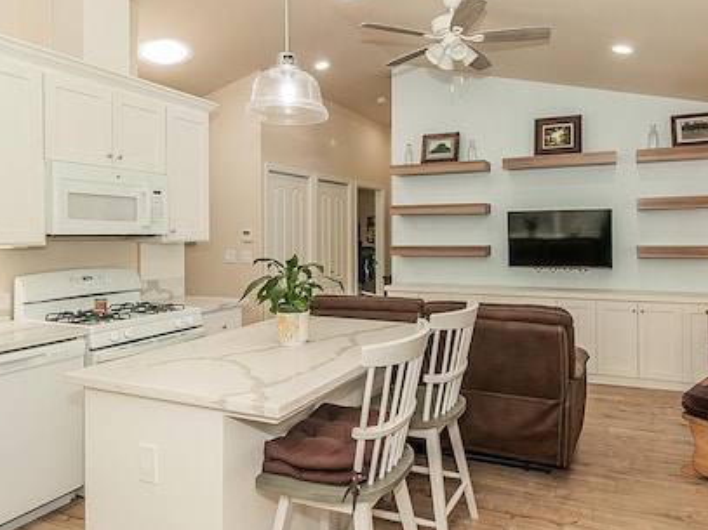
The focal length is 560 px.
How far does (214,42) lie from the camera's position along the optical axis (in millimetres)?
4721

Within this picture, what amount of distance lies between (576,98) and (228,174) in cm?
352

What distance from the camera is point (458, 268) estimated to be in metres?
5.84

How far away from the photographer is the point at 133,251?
13.8ft

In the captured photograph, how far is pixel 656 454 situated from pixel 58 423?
331 centimetres

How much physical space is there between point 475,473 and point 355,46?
394cm

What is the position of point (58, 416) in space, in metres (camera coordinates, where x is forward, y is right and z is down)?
(2.91, -1.42, 0.73)

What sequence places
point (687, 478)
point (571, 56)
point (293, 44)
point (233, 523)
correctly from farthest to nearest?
point (293, 44), point (571, 56), point (687, 478), point (233, 523)

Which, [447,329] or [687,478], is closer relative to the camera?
[447,329]

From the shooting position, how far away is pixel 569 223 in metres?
5.04

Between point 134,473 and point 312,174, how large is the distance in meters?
4.75

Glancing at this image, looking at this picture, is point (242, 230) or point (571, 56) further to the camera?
point (242, 230)

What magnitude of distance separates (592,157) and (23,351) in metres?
4.50

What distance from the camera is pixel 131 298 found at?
13.2 ft

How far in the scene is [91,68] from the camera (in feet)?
11.1

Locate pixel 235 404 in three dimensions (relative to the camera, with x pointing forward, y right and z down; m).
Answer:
(1.68, -0.34, 0.40)

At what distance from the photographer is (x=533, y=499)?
2776mm

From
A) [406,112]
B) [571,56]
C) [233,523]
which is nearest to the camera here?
[233,523]

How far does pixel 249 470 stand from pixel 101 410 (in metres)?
0.55

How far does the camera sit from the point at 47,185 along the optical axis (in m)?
3.24

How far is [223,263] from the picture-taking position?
19.0ft

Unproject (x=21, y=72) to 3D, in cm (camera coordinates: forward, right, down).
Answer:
(306, -170, -100)

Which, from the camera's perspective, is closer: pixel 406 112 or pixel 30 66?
pixel 30 66
